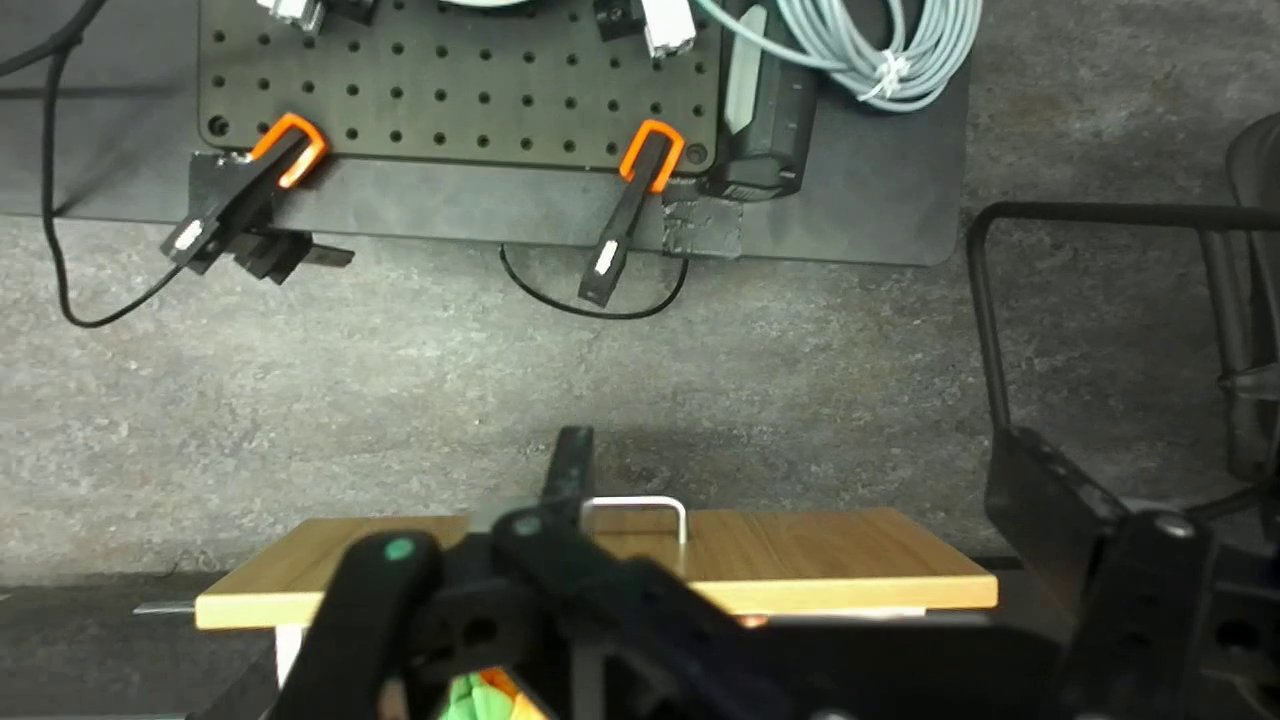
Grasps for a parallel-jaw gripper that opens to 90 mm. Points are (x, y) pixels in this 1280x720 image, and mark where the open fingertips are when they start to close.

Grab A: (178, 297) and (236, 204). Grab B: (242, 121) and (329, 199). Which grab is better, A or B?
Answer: B

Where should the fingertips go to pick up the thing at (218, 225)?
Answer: [[230, 169], [282, 214]]

